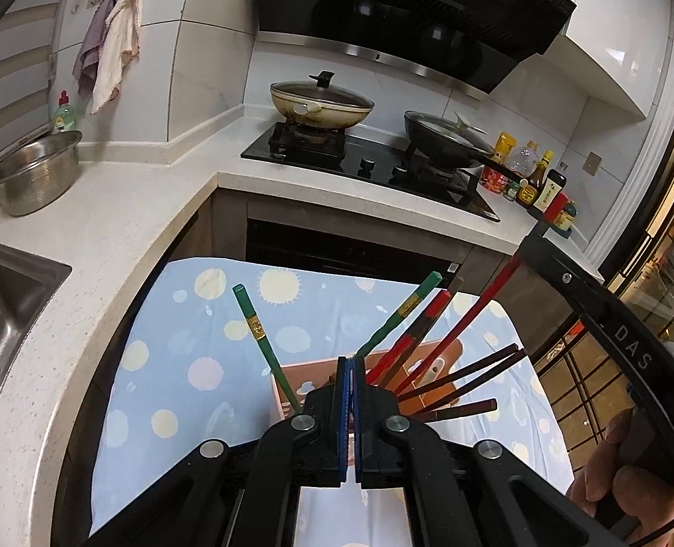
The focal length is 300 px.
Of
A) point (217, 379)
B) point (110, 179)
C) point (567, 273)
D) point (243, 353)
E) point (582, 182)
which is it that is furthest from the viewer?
point (582, 182)

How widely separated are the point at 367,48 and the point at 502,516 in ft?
3.763

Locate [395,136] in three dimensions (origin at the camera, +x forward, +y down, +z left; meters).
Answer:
(1.079, -0.551, -0.226)

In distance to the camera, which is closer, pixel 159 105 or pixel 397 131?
pixel 159 105

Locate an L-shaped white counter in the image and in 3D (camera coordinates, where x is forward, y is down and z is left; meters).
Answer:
(124, 216), at (0.421, -0.105, 0.379)

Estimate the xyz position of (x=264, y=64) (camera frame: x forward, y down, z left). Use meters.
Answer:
(0.910, -0.812, 0.287)

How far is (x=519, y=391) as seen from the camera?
0.410 m

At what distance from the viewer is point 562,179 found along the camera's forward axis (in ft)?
2.768

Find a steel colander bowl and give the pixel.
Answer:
[39,171]

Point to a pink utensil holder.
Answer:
[292,384]

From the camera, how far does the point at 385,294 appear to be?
0.493 m

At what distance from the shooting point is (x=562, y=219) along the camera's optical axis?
3.040 feet

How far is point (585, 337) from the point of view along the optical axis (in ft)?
2.875

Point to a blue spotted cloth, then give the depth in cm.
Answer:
[197,340], 35.6 cm

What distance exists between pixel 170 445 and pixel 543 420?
0.557 metres

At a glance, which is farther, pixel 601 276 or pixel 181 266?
pixel 601 276

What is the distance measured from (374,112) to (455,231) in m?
0.644

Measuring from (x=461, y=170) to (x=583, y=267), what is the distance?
0.570 m

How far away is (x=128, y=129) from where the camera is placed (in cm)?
52.8

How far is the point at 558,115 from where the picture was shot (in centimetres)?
92.3

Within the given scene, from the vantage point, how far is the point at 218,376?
1.075 ft
